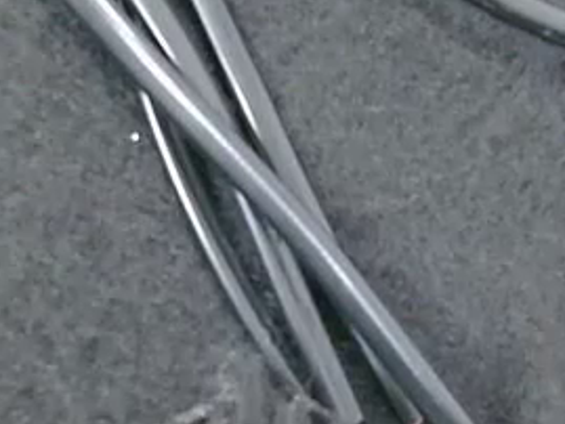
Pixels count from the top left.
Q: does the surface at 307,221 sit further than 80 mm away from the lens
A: yes
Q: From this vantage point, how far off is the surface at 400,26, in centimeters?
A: about 14.1 cm
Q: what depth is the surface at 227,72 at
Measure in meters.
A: about 0.133 m
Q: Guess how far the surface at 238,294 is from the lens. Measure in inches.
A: about 5.1 in
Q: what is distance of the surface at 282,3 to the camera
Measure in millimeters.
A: about 138 mm
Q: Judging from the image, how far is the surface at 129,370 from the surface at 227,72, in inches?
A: about 1.7 in
